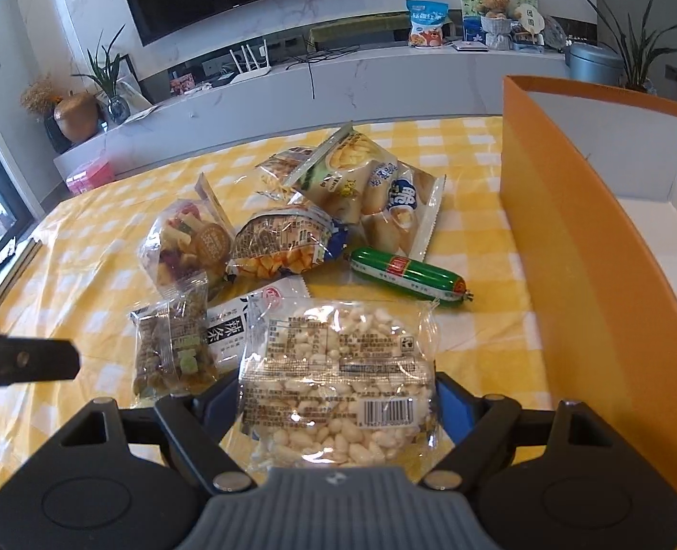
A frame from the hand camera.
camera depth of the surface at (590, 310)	5 inches.
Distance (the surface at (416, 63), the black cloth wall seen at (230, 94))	No black cloth wall in view.
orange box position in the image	(584, 238)
